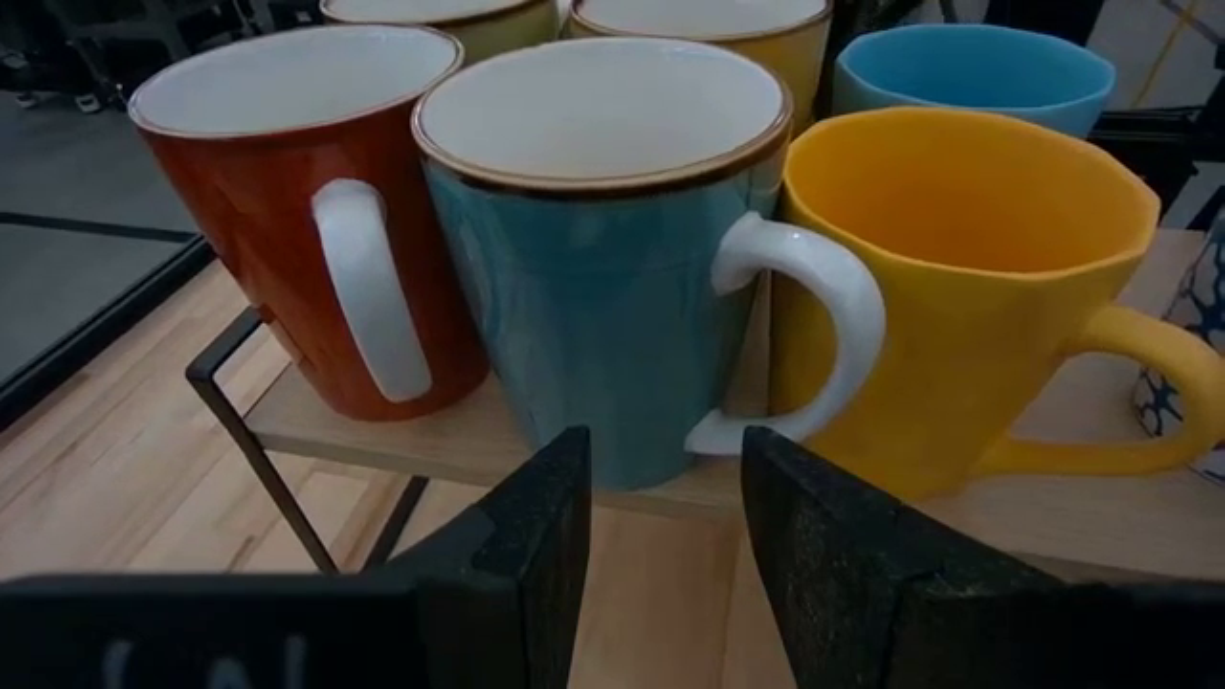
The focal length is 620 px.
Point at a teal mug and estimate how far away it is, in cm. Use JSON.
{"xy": [601, 175], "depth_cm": 12.5}
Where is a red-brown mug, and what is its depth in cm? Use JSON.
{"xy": [299, 127], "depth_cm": 14.9}
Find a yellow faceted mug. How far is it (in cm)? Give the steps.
Pixel: (992, 217)
Edge pixels: (986, 114), (1021, 472)
Apparent span = √((1021 − 986)² + (472 − 114)²) = 360 px
Physical span ≈ 10.3 cm
Depth = focal length × physical span ÷ apparent span = 620 × 10.3 ÷ 360 = 17.7 cm
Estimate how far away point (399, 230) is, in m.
0.173
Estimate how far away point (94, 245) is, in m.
2.310
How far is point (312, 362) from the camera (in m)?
0.212
